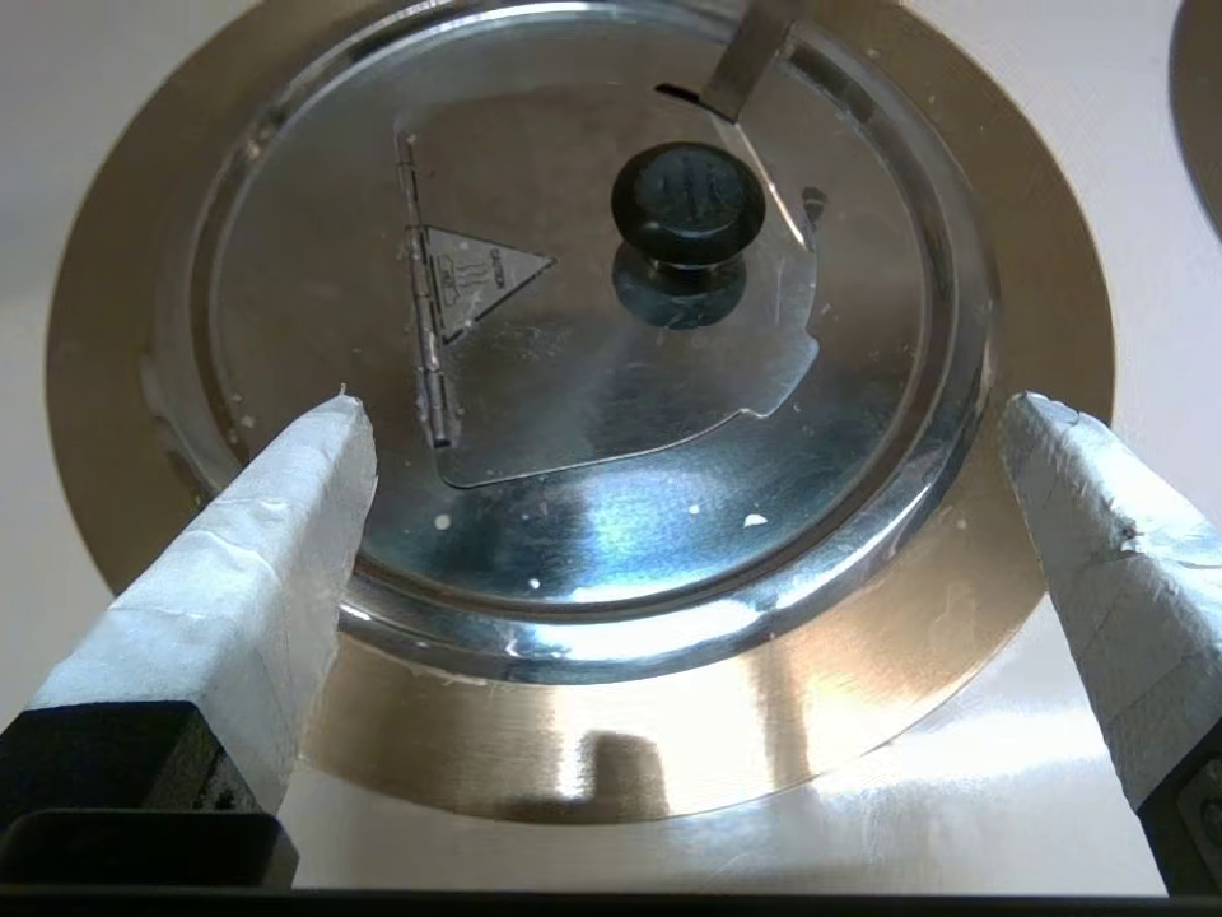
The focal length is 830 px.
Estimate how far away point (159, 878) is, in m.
0.062
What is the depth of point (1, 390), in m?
0.226
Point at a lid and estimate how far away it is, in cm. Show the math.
Pixel: (635, 297)
Endpoints: (153, 342), (987, 342)
Span in the image = 987 - 153 = 834 px
True span ≈ 23.5 cm
Depth = focal length · true span / span in the image = 830 · 23.5 / 834 = 23.4 cm
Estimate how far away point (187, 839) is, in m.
0.064
